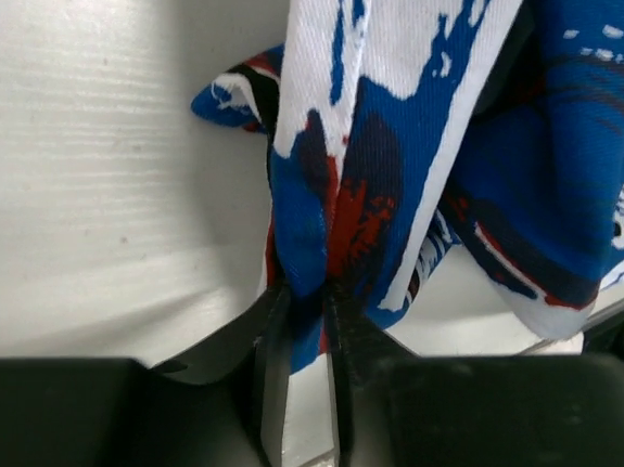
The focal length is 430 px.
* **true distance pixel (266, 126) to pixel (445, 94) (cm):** 4.8
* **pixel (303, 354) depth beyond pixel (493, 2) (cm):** 5.4
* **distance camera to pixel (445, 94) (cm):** 10.2
